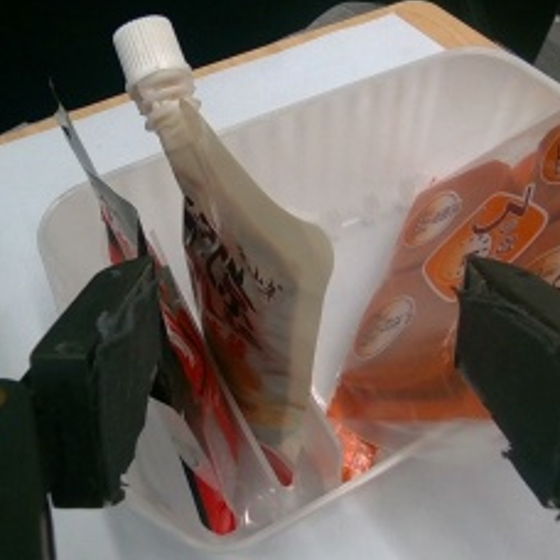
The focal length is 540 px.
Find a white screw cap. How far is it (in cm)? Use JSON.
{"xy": [148, 47], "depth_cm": 14.2}
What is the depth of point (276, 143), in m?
0.249
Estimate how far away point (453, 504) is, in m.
0.221
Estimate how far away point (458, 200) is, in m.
0.256
